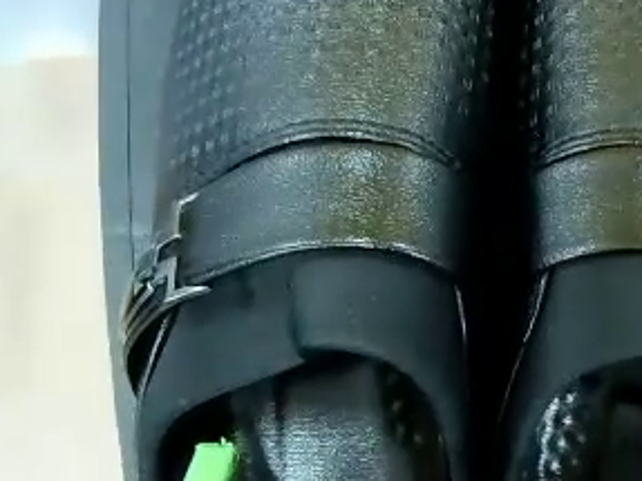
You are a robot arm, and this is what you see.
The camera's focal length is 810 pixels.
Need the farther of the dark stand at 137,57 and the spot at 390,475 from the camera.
I'd go with the dark stand at 137,57.

